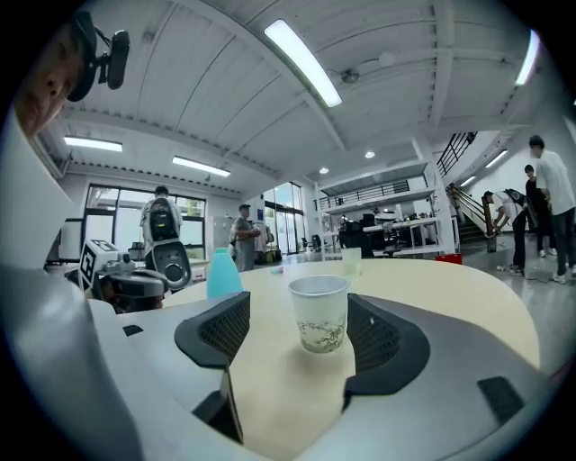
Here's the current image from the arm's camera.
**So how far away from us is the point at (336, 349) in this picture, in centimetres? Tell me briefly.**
Seen from the camera, the point at (336, 349) lies at a depth of 12.6 cm.

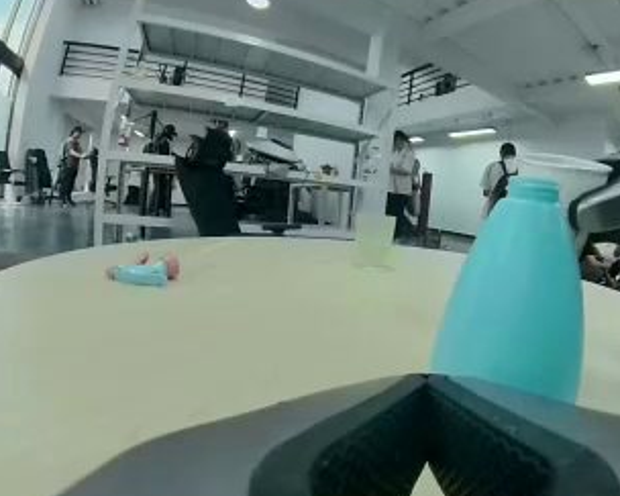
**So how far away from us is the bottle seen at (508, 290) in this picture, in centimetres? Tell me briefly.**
Seen from the camera, the bottle seen at (508, 290) lies at a depth of 11.2 cm.

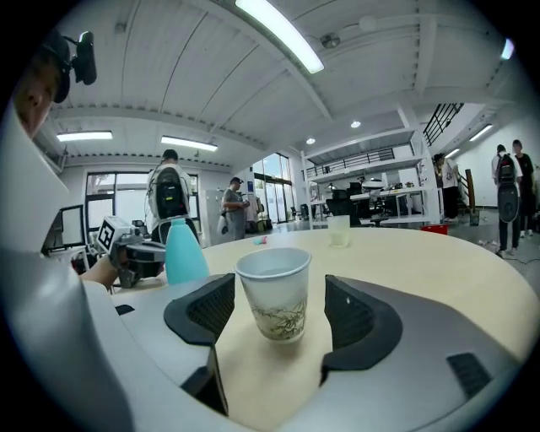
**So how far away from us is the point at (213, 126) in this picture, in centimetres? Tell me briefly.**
Seen from the camera, the point at (213, 126) lies at a depth of 222.9 cm.

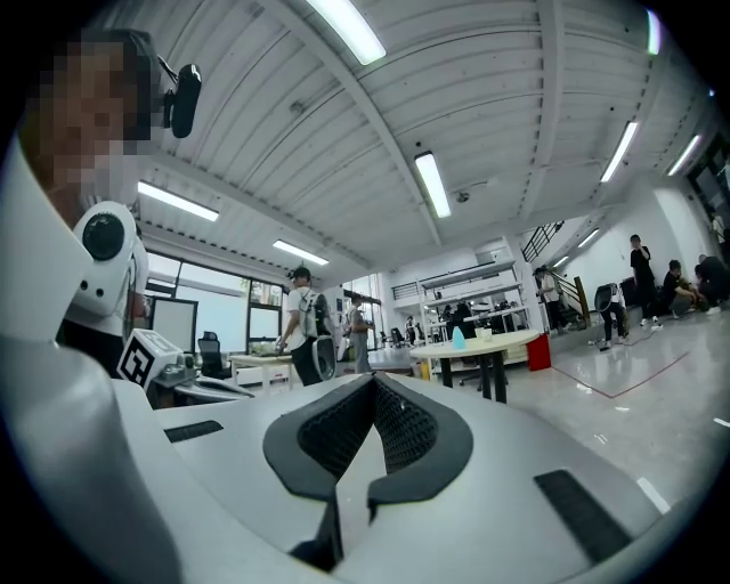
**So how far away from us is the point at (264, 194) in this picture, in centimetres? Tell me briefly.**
Seen from the camera, the point at (264, 194) lies at a depth of 200.2 cm.

